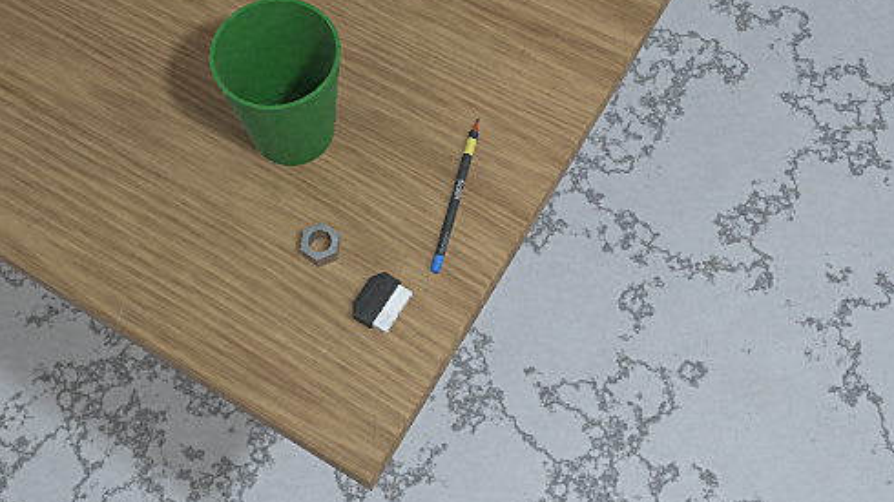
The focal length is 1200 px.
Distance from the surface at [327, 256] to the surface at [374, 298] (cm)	5
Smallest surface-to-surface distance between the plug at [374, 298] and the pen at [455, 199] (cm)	2
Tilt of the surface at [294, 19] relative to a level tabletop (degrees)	83
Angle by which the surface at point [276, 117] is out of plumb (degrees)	6
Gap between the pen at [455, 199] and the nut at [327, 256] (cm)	7
